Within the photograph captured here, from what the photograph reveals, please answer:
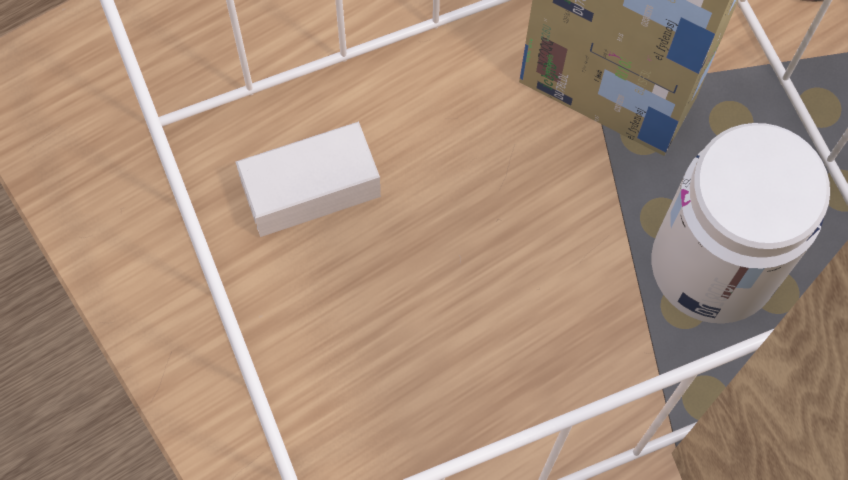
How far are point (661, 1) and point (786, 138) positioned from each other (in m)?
0.081

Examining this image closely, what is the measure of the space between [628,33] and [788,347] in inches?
8.48

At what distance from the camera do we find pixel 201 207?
0.746 m

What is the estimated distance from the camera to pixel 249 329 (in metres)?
0.724

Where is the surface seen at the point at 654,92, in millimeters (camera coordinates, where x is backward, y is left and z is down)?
(-702, -110, -70)

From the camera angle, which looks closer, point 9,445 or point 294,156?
point 294,156

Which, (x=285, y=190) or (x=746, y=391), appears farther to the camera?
(x=285, y=190)

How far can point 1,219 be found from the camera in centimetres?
158.1

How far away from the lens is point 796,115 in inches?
30.08

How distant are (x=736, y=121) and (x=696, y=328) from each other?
11.5 centimetres

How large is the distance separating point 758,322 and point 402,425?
183 mm

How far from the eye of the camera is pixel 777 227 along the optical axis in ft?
2.052

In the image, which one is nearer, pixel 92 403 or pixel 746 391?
pixel 746 391

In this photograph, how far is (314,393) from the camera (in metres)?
0.713

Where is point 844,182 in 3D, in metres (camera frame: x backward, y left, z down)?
(-0.745, -0.213, -0.029)

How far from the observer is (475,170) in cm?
75.4

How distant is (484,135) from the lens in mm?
761
